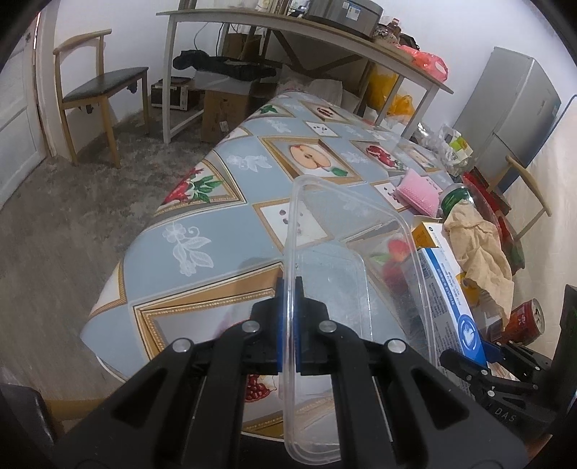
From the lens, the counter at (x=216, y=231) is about 7.8 in away.
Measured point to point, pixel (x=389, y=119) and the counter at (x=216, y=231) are 66.3 in apart.
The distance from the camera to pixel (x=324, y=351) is 2.8 in.
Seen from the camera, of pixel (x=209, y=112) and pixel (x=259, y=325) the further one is pixel (x=209, y=112).
